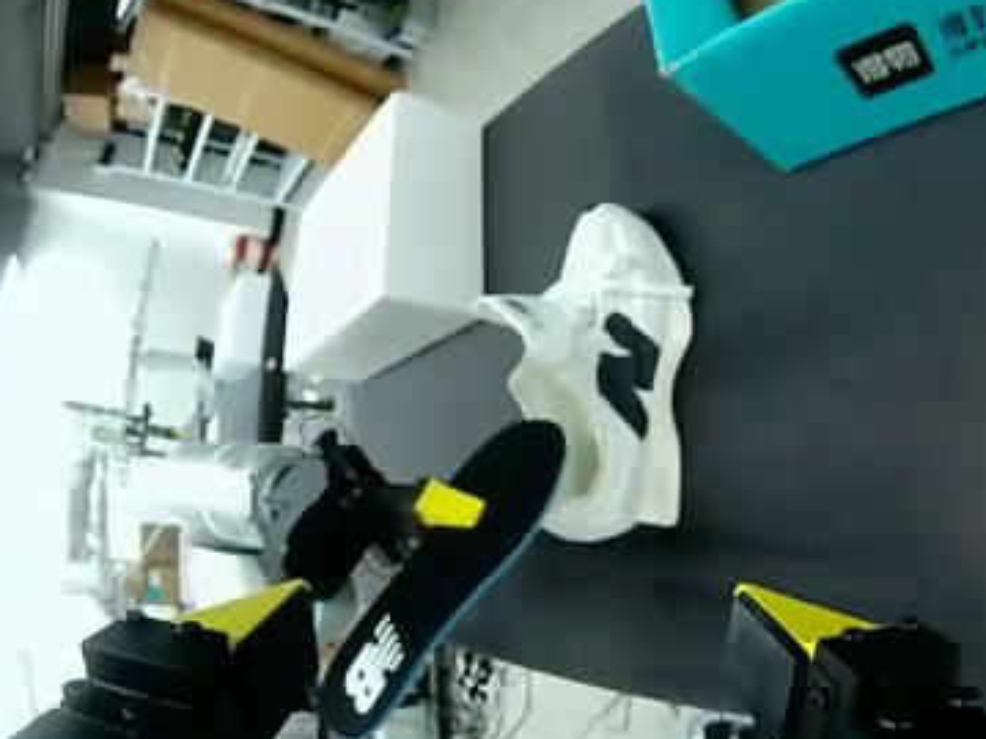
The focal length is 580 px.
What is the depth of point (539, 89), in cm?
68.0
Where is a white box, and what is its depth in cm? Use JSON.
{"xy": [391, 248], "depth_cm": 63.5}
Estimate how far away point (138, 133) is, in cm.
404.3
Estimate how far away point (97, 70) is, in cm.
326.4
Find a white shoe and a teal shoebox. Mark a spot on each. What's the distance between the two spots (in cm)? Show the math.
White shoe: at (611, 331), depth ≈ 44.6 cm
Teal shoebox: at (891, 64), depth ≈ 26.4 cm
Gap in the image plane ≈ 22.1 cm
Depth gap = 44.6 − 26.4 = 18.2 cm
Distance = √(gap in the image plane² + depth gap²) = √(22.1² + 18.2²) = 28.6 cm
